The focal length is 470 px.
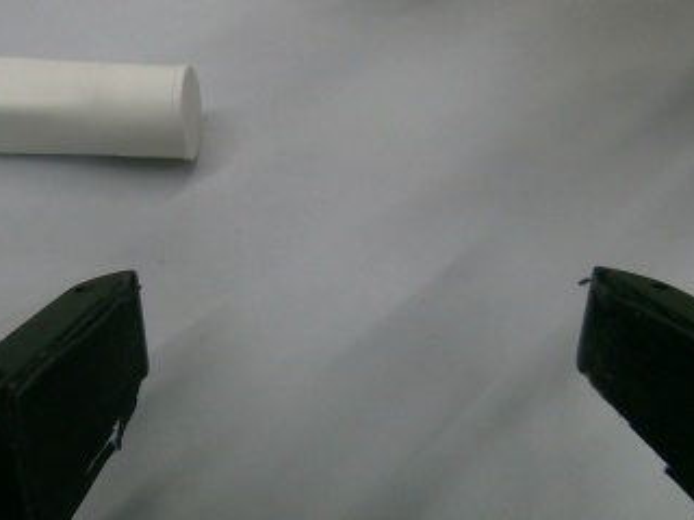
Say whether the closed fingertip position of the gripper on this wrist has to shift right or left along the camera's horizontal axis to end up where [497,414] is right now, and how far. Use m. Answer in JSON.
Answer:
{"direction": "right", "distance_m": 0.035}

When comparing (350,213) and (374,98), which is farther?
(374,98)

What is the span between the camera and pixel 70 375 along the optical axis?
0.059m

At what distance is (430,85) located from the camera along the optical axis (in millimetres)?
161

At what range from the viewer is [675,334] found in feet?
0.240

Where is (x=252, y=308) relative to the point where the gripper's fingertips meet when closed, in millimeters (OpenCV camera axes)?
(-25, 5, 5)

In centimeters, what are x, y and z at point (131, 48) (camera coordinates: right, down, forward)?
(-7.2, -7.1, 15.1)

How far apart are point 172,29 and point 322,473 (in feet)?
0.486

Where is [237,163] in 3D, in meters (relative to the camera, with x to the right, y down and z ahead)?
(-0.032, -0.028, 0.137)

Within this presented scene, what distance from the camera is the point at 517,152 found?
15.3 cm

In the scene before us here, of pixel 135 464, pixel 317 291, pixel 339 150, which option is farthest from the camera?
pixel 339 150

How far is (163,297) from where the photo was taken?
0.117 m

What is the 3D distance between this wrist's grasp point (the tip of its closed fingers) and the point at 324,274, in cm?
1.4

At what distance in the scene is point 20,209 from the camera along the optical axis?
0.121 metres

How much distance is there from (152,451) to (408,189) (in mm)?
97

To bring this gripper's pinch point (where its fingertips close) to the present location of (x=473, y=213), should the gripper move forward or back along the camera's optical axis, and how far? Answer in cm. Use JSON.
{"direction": "forward", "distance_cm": 2.6}

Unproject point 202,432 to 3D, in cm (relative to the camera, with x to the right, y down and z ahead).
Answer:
(-3.3, 3.9, 10.5)

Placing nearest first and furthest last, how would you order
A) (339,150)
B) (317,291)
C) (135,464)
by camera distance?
(135,464) < (317,291) < (339,150)

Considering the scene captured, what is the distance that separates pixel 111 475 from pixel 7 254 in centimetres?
6.3

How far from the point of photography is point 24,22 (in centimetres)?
15.0

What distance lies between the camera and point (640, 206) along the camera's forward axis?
0.490 ft

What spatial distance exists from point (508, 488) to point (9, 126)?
15.1cm

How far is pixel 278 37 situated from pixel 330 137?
0.046 meters

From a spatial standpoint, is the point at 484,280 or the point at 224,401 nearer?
the point at 224,401

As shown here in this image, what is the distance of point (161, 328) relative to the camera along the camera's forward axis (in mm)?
113

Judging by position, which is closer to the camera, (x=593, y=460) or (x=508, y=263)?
(x=593, y=460)

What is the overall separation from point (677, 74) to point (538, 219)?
0.300ft
